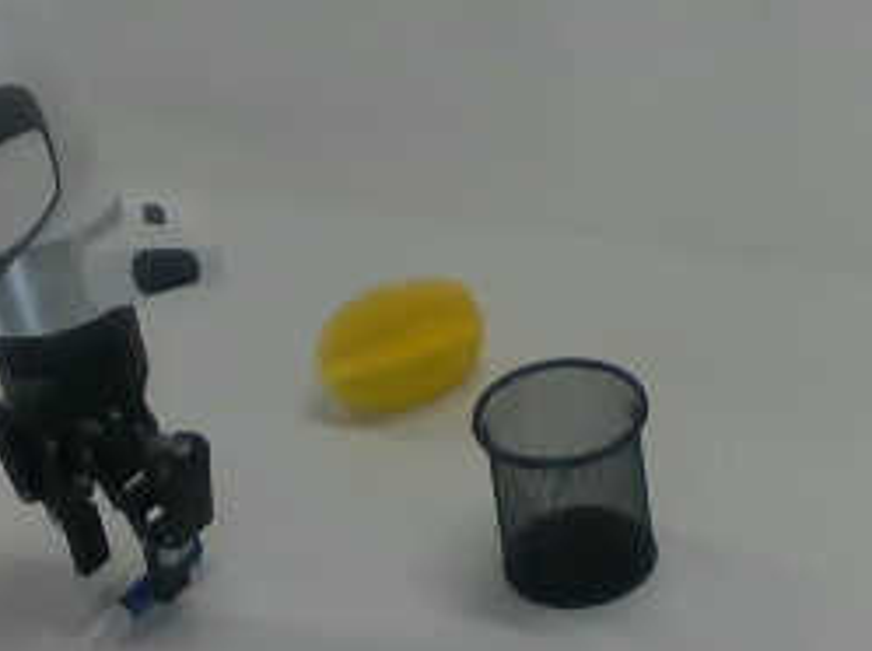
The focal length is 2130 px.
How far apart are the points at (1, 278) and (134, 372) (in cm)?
9.3
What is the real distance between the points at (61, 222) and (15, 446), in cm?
17.9
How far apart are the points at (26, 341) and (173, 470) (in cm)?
9.6
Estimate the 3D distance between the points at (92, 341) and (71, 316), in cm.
2.3
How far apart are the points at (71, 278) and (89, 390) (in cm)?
6.5
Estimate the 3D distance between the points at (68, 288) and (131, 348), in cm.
6.0
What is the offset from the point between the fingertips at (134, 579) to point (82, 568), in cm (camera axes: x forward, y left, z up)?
0.7, 2.9, 0.5
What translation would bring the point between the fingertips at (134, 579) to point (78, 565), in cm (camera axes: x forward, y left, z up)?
0.5, 3.1, 0.7
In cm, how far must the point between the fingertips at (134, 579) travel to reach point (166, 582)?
3.7
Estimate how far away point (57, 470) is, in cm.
110.4
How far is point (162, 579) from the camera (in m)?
1.113
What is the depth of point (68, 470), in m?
1.109
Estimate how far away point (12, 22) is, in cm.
95.3
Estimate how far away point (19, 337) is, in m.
1.046
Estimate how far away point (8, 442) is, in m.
1.127
